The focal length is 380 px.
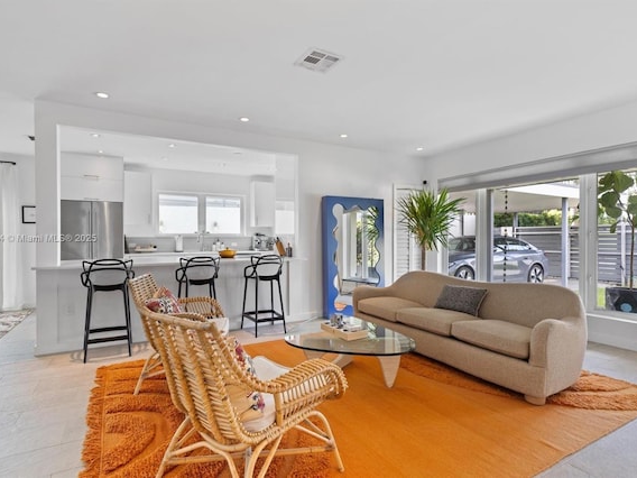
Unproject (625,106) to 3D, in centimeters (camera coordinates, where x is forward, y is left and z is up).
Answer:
(410, -330, 143)

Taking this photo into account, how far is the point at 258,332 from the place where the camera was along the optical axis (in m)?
4.85

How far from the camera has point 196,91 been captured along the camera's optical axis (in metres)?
3.63

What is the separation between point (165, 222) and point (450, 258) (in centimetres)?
541

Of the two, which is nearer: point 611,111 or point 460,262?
point 611,111

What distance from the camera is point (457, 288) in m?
4.08

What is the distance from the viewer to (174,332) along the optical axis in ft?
5.23

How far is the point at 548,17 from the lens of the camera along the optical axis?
246 centimetres

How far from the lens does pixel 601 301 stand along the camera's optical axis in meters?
4.54

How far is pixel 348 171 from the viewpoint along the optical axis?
5959 mm

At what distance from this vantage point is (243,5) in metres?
2.29

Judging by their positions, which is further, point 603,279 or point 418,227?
point 418,227

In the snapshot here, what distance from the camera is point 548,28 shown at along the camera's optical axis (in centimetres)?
260

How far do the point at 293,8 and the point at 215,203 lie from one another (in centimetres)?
596

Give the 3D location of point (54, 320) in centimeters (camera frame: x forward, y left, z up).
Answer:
(396, 283, -87)

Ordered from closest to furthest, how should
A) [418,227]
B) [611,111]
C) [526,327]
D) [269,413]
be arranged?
1. [269,413]
2. [526,327]
3. [611,111]
4. [418,227]

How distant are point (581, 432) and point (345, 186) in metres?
4.26

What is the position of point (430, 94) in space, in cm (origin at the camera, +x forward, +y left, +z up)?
(377, -111, 144)

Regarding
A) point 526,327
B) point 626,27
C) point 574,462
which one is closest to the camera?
point 574,462

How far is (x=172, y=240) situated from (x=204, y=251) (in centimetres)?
70

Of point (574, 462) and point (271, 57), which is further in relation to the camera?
point (271, 57)

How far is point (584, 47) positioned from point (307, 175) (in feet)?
11.5

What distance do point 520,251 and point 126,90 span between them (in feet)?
18.0
